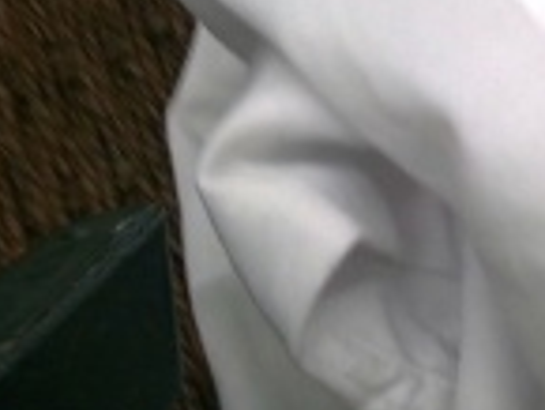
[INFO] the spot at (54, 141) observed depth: 6.9in.
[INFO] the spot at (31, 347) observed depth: 2.8in.
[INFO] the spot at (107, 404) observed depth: 3.2in.
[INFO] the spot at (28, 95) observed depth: 7.1in.
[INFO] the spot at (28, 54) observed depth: 7.2in.
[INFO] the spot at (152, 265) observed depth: 3.6in.
